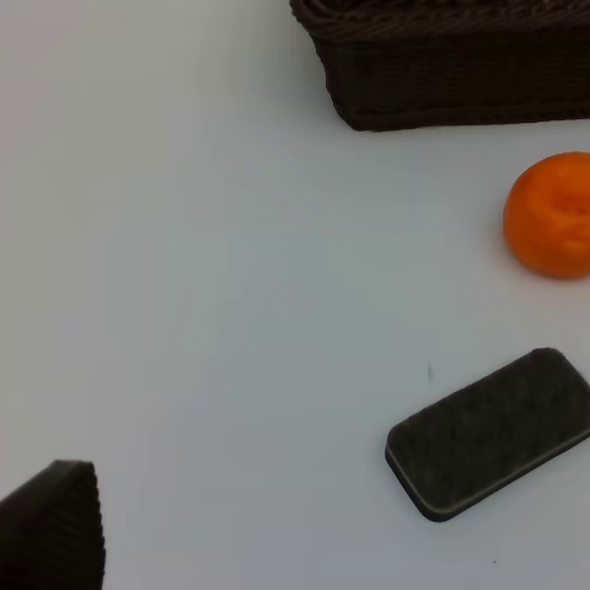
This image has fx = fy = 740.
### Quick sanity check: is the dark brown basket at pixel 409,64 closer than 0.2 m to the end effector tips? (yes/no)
No

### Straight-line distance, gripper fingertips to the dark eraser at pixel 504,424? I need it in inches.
10.7 in

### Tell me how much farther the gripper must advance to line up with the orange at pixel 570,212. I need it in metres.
0.304 m

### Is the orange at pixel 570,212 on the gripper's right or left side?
Right

